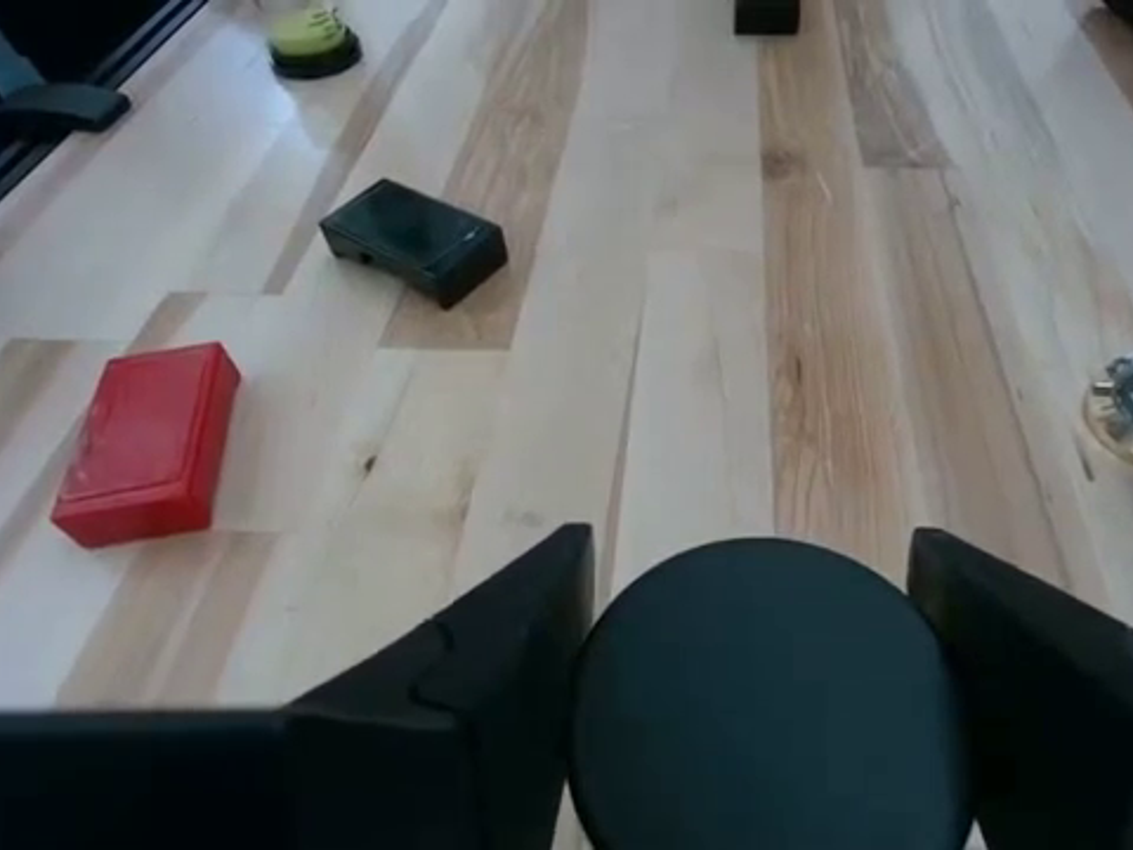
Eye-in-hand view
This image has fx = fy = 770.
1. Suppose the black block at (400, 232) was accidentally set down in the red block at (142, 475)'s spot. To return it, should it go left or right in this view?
right
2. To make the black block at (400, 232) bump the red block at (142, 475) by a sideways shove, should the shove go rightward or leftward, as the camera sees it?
leftward
